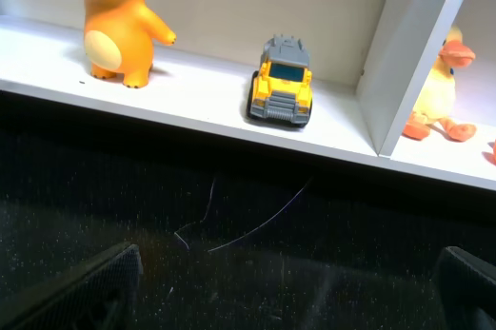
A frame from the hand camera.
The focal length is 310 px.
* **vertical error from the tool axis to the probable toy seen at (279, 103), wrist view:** up: 0.3 centimeters
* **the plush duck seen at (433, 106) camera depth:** 35.4 centimeters
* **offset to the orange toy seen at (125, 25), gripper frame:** left: 15.2 centimeters, up: 6.9 centimeters, forward: 24.1 centimeters
